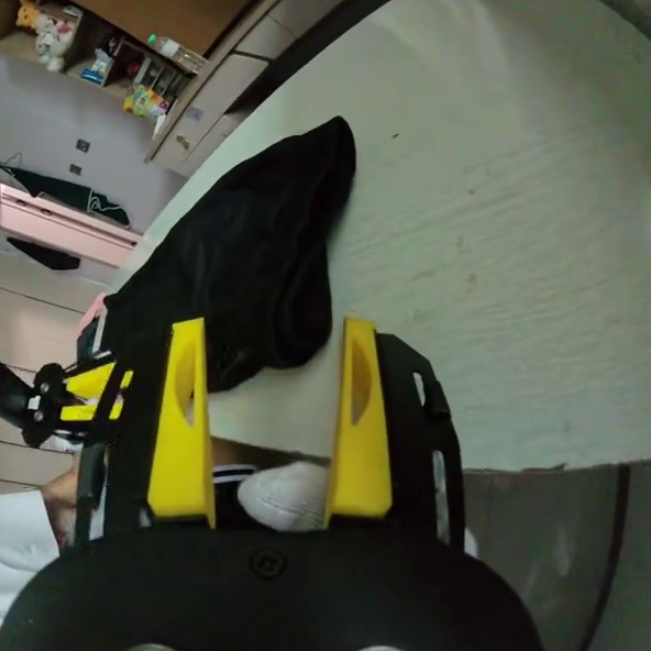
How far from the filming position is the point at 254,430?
0.220 metres

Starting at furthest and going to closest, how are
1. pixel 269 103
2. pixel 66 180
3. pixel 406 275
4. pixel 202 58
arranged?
pixel 66 180, pixel 202 58, pixel 269 103, pixel 406 275

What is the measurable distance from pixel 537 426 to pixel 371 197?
16.8 cm

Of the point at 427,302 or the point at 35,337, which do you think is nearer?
the point at 427,302

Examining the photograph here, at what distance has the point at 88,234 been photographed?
2533mm

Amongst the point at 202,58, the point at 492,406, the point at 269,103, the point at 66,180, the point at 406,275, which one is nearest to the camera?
the point at 492,406

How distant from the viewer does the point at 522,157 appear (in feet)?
0.444

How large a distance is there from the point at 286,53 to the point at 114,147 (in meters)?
1.502

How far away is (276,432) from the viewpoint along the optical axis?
20.4cm

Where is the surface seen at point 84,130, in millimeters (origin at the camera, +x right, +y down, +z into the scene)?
(-1510, -1284, 1346)

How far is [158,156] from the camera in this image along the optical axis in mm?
1175

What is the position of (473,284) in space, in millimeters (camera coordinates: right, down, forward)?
(73, -20, 144)

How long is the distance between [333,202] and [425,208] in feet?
0.225

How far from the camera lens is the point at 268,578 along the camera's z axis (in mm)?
42

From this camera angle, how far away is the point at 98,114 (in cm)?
128.5

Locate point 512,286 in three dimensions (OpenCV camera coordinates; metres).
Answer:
(0.088, -0.017, 0.130)

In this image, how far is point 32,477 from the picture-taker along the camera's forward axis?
6.876 ft

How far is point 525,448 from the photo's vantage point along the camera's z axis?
0.109m

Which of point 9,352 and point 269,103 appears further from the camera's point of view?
point 9,352

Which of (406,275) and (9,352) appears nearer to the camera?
(406,275)

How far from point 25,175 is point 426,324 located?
9.426 feet

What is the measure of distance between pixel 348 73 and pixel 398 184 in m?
0.186

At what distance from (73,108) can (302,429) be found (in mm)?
2266
